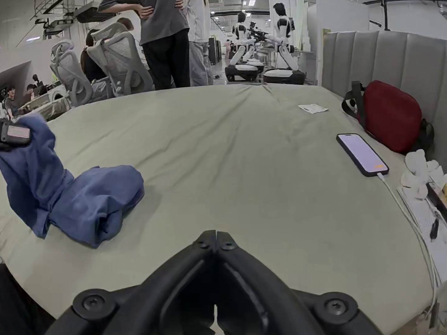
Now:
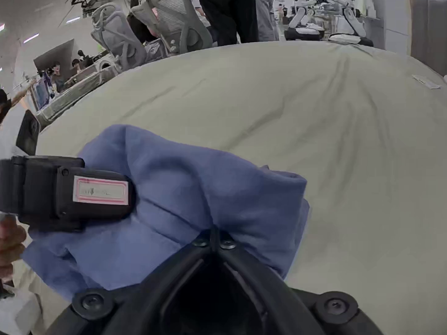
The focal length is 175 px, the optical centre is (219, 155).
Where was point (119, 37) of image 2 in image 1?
[71, 74]
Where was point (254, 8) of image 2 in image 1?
[187, 55]
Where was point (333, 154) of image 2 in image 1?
[183, 168]
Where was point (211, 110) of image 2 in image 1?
[131, 148]
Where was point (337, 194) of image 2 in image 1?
[176, 185]
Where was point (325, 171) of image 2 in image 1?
[174, 175]
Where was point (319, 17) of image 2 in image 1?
[262, 52]
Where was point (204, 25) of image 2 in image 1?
[146, 68]
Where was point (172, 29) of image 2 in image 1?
[120, 70]
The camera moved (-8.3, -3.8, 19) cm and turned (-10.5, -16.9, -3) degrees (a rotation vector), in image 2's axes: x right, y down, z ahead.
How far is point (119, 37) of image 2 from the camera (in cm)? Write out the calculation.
Same point in image 1: (71, 74)
Lens distortion: too large to triangulate
Depth by eye ≈ 115.4 cm
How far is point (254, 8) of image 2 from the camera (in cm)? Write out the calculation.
Same point in image 1: (187, 55)
Lens distortion: too large to triangulate
Depth by eye ≈ 74.4 cm
